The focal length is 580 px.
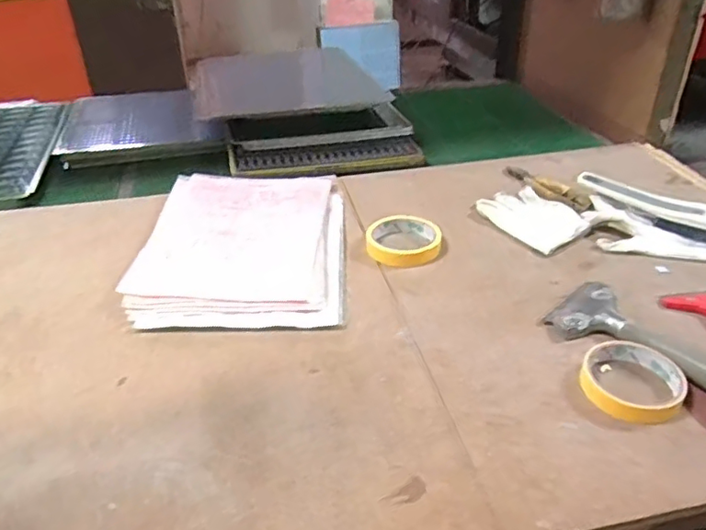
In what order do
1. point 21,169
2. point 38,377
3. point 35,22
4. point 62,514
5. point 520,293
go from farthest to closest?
point 35,22 → point 21,169 → point 520,293 → point 38,377 → point 62,514

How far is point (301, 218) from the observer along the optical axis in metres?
0.78

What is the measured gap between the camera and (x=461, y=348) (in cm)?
59.7

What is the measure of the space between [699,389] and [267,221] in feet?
1.73

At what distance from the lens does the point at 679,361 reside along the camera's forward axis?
538 millimetres

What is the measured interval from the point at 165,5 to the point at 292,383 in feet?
6.43

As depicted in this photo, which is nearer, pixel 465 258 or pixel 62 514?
pixel 62 514

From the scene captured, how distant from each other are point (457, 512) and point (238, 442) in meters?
0.19

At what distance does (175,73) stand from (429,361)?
2002mm

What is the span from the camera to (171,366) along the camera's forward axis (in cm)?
57.7

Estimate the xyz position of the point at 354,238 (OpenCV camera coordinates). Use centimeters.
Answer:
(0.2, -3.5, 77.3)

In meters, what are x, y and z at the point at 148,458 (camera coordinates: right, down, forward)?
(-0.171, 0.162, 0.486)

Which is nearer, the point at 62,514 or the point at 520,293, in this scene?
the point at 62,514

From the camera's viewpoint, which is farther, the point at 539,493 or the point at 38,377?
the point at 38,377

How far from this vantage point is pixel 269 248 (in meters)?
0.73

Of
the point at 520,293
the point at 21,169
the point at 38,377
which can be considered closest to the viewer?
the point at 38,377

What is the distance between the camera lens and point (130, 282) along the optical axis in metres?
0.66

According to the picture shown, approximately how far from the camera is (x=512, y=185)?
879 mm

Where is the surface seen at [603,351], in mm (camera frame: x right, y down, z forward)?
(243, 84, 564)

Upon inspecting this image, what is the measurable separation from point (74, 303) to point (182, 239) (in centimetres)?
15.0

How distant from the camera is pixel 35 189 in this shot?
980 millimetres

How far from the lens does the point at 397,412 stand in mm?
526

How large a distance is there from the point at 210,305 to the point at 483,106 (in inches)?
34.33
